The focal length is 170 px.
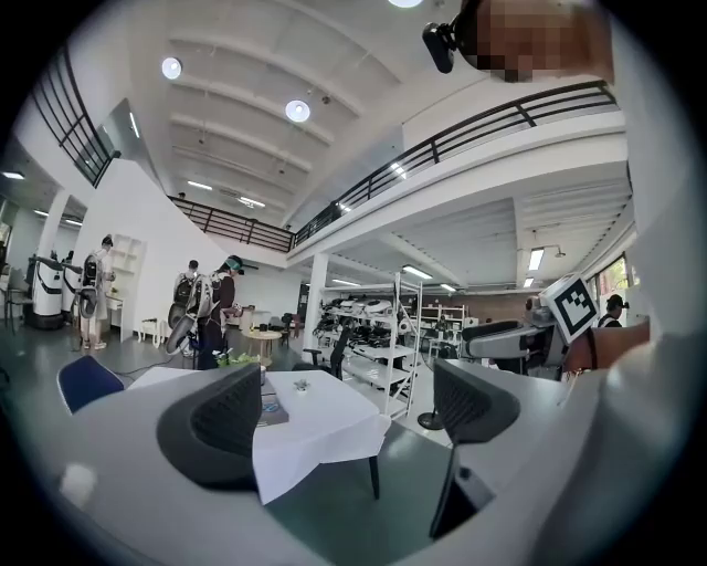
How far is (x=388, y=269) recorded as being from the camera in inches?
208.50

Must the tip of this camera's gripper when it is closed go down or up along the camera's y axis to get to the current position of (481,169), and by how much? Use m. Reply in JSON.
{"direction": "up", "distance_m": 1.171}

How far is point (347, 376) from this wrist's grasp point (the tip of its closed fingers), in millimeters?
3597

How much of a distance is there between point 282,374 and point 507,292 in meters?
7.022

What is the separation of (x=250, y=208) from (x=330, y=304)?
7.728m

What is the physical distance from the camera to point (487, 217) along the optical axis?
78.96 inches

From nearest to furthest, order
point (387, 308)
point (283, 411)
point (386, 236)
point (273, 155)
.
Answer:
point (283, 411) → point (387, 308) → point (386, 236) → point (273, 155)

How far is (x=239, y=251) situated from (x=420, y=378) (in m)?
6.106

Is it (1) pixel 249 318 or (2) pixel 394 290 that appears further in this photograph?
(1) pixel 249 318

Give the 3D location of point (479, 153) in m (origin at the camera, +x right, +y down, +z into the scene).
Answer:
(1.249, -1.275, 1.160)

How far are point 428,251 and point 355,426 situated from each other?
141.06 inches

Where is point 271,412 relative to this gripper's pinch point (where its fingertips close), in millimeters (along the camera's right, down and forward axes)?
(-355, 501, 446)

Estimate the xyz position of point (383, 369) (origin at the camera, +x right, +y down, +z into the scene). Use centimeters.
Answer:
(46.1, 132.9, 233.1)

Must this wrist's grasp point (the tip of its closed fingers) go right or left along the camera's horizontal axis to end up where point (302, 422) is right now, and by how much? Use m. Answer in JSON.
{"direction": "left", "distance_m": 0.216}

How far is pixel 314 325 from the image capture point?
130.31 inches

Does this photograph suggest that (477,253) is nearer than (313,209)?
Yes

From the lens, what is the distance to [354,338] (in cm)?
237.8

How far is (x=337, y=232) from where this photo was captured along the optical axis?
3024 mm

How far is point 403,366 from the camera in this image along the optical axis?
2558 millimetres

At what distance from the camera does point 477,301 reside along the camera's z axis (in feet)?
18.066

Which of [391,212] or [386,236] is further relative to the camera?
[386,236]

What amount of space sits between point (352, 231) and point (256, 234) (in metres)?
4.010

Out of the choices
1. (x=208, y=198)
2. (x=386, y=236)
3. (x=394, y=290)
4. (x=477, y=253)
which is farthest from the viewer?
(x=208, y=198)

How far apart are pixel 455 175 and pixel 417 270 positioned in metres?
2.486

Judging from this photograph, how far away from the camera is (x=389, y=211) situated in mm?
2102

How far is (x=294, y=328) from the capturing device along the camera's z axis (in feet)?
21.149

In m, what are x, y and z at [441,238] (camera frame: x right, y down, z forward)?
(1.633, -0.815, 2.838)
